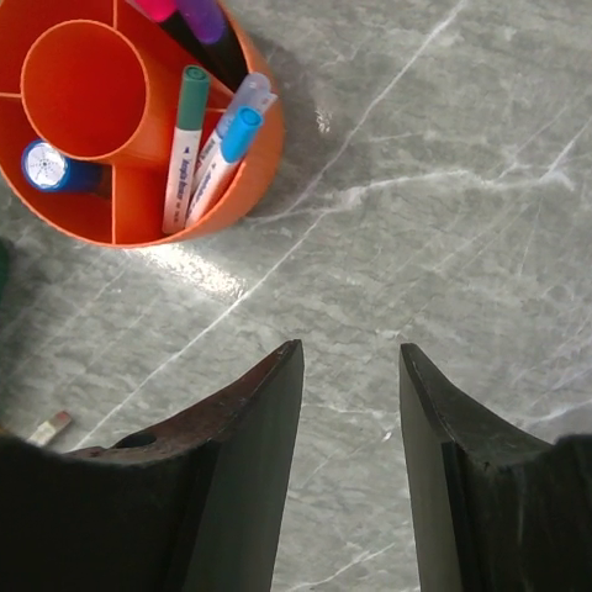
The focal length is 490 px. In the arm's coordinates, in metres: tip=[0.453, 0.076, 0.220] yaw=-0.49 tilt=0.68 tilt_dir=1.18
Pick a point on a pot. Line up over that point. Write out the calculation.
Pot: at (227, 204)
Where the gripper would land: (386, 262)
Error right in the image ≈ -0.081 m
Error up in the image ≈ 0.044 m
Image right, in the arm's axes = (cos(yaw), sin(yaw)) = (cos(-0.49), sin(-0.49)) = (0.882, -0.471)
Image up, in the arm's axes = (-sin(yaw), cos(yaw)) = (0.471, 0.882)
Move = error right × image right + error up × image up = -0.081 × (0.882, -0.471) + 0.044 × (0.471, 0.882) = (-0.051, 0.077) m
New position = tip + move = (0.453, 0.076) + (-0.051, 0.077) = (0.402, 0.153) m
Length of the move = √((-0.051)² + 0.077²) = 0.092 m
Lined up already (within 0.02 m)? 0.092 ≥ 0.02, so no
